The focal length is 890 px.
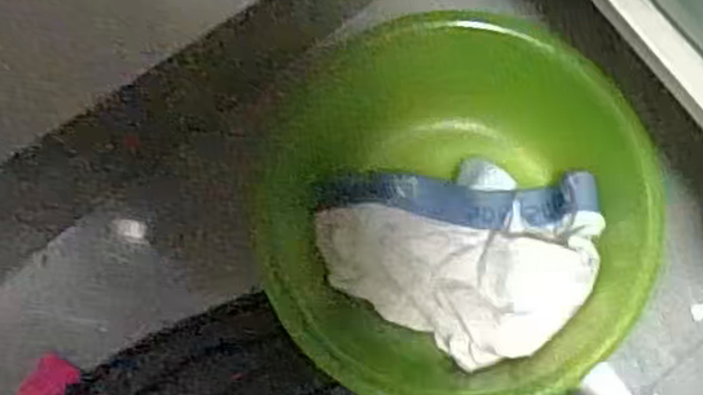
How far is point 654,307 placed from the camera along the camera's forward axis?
70.0 centimetres

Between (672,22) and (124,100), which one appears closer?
(672,22)

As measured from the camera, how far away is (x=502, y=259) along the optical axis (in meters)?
0.636

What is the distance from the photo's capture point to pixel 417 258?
2.176 ft

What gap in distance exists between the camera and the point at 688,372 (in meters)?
0.691

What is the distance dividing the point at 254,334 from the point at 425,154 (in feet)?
0.658

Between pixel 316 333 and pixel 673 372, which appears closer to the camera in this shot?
pixel 316 333

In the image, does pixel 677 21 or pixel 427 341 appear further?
pixel 427 341

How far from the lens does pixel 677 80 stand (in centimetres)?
44.2

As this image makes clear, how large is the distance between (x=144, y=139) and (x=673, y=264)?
0.420m

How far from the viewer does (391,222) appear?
0.667 metres

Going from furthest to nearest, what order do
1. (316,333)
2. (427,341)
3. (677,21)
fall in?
(427,341) > (316,333) > (677,21)

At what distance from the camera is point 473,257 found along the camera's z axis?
0.653 m

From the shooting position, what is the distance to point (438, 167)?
731 millimetres

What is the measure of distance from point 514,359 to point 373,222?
0.149 metres

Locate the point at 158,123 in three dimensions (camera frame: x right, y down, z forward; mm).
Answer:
(-130, -50, 634)

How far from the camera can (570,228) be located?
66.8 cm

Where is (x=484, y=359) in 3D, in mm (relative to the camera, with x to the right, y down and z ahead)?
(99, 121, 654)

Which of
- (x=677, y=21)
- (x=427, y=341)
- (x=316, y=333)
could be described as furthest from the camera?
(x=427, y=341)

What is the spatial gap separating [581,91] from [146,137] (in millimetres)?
306

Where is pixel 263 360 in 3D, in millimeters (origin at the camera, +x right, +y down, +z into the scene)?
(-66, 124, 682)

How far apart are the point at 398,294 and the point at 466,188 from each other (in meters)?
0.097

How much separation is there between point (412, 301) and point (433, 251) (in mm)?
44
